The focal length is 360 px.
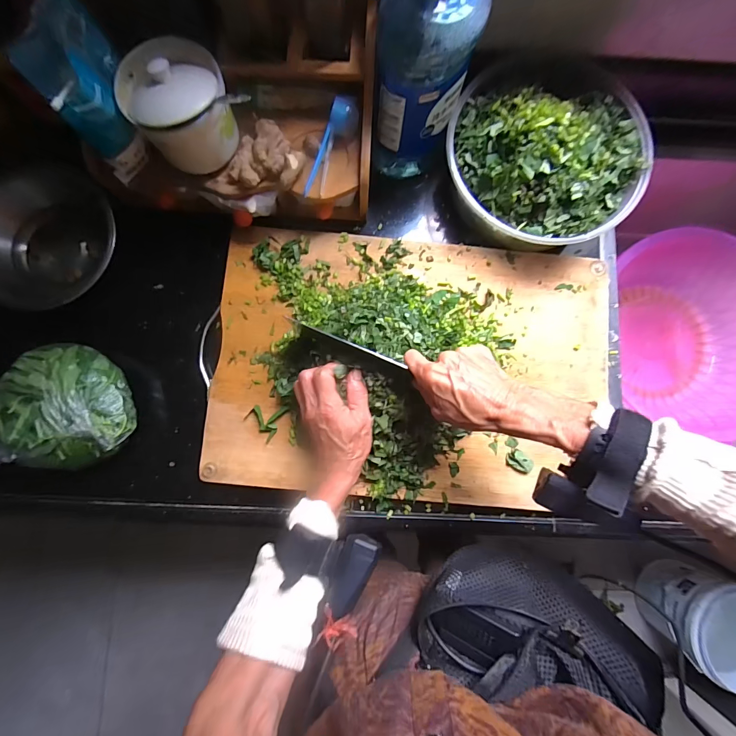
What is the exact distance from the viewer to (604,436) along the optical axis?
258mm

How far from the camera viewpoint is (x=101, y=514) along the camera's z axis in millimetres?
1513

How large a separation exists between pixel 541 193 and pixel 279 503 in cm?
47.6

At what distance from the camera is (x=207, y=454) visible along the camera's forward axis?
0.441 m

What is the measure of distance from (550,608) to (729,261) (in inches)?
26.66

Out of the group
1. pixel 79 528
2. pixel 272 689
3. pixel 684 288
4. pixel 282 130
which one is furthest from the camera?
pixel 79 528

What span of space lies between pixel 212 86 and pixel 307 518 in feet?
1.386

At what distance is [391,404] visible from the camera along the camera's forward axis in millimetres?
394

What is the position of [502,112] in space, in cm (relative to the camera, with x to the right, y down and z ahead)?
(15.8, -30.1, 42.8)

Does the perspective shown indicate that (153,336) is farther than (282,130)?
Yes

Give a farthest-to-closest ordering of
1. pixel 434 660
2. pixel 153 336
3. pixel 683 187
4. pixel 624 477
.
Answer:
pixel 683 187
pixel 153 336
pixel 434 660
pixel 624 477

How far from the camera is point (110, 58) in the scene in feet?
1.154

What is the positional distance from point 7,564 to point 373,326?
5.879 feet

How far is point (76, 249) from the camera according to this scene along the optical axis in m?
0.477

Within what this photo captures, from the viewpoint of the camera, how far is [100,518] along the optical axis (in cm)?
151.2

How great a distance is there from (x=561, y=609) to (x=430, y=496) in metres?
0.163

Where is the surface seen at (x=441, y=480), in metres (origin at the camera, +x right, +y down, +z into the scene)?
(0.089, 0.136, 0.441)

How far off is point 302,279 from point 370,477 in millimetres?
261

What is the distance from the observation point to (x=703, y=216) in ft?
2.640

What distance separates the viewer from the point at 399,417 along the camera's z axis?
15.70 inches

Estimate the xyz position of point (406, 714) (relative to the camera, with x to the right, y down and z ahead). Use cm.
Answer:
(2.5, 22.1, 23.1)

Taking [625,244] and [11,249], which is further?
[625,244]

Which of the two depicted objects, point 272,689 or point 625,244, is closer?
point 272,689
